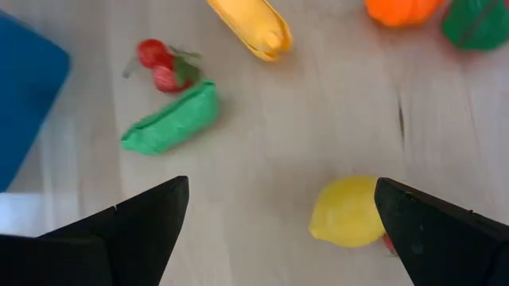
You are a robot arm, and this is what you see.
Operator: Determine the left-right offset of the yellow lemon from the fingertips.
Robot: 0.042 metres to the right
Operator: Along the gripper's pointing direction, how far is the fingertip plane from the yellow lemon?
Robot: 0.028 metres
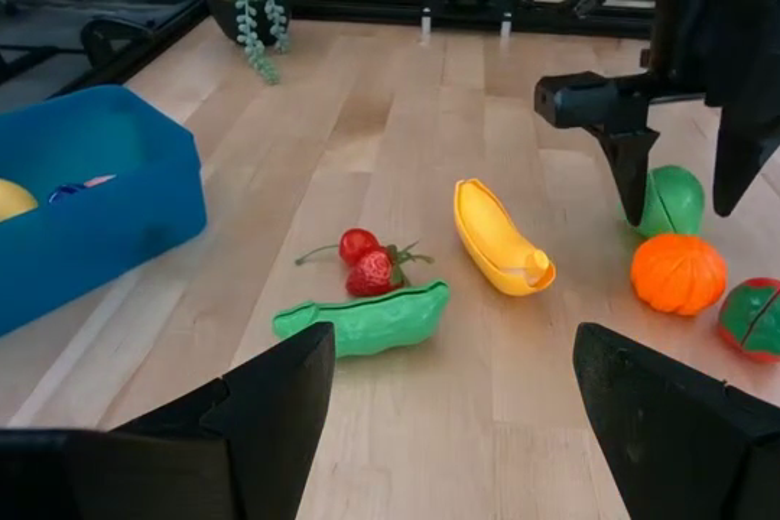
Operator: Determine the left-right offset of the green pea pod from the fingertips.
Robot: 0.034 metres to the left
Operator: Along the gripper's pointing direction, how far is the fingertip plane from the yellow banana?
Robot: 0.168 metres
